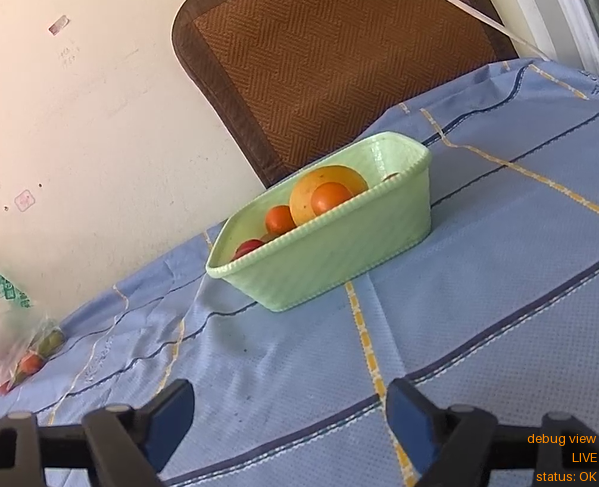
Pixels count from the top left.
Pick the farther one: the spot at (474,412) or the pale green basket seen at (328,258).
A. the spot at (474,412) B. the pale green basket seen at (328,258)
B. the pale green basket seen at (328,258)
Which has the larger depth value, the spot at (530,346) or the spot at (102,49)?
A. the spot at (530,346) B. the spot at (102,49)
B. the spot at (102,49)
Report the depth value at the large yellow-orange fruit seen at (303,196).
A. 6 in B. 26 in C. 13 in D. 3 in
C. 13 in
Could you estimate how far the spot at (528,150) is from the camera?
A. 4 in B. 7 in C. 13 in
C. 13 in
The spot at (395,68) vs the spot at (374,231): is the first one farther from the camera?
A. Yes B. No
A. Yes
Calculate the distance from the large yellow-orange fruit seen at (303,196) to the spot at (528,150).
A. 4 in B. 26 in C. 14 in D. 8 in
D. 8 in
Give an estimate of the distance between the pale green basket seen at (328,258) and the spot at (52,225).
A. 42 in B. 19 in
B. 19 in
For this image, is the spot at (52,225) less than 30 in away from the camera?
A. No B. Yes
B. Yes
